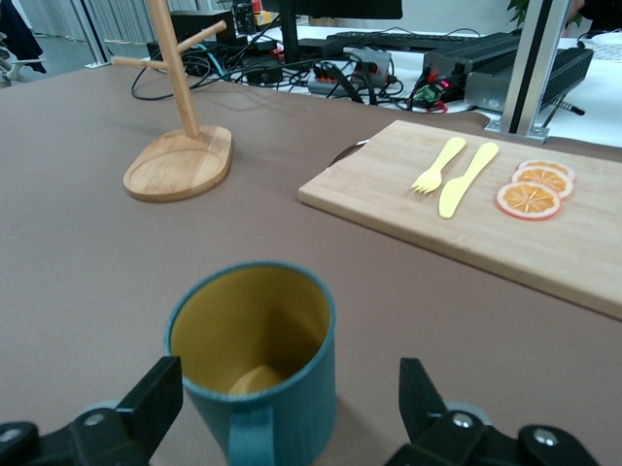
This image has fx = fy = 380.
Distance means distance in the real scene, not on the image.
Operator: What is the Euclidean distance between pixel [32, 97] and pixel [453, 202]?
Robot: About 101.0 cm
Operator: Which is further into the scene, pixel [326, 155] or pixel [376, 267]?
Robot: Pixel [326, 155]
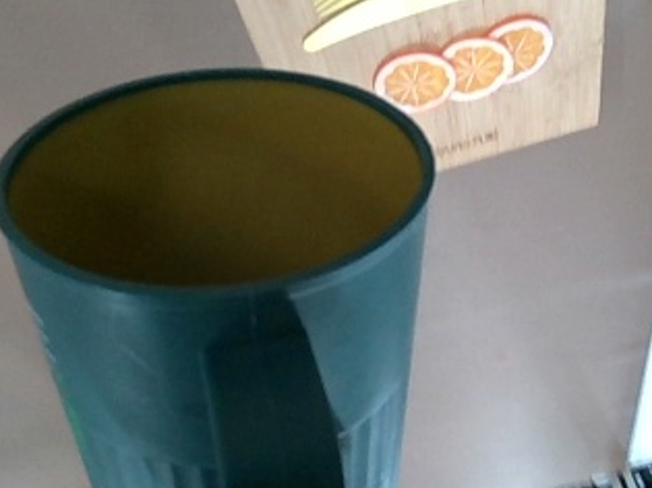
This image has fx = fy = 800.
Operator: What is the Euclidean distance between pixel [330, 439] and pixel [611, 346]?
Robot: About 100.6 cm
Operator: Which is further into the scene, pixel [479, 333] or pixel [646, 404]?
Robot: Pixel [646, 404]
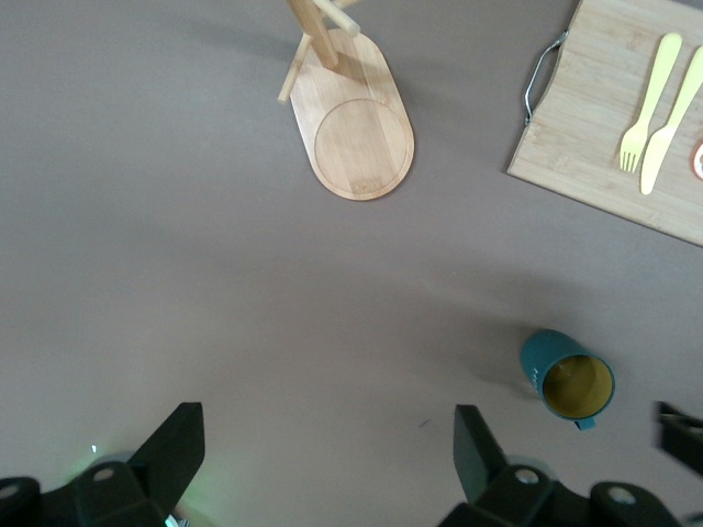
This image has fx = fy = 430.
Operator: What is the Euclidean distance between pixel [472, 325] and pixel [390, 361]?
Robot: About 12.4 cm
